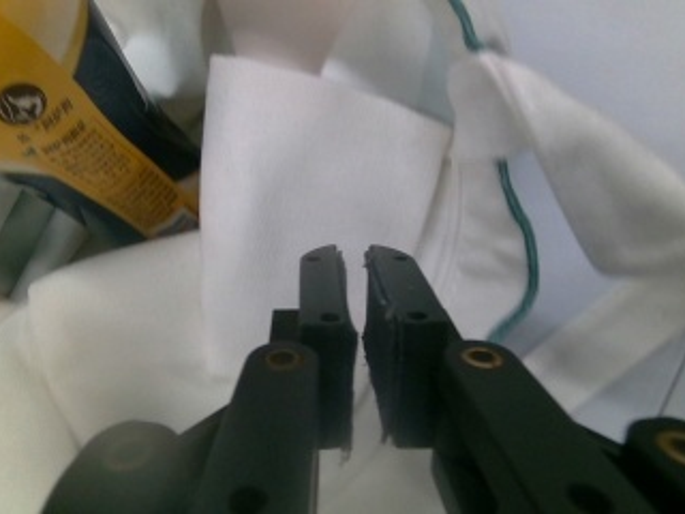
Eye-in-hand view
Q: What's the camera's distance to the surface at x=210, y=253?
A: 5.8 in
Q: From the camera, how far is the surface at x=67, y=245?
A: 7.5 in
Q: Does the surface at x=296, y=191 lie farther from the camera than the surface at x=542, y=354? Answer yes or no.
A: No
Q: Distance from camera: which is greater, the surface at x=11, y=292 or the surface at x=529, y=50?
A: The surface at x=529, y=50
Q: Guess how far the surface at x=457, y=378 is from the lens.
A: 2.7 in
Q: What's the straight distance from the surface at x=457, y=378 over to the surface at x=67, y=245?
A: 7.2 in
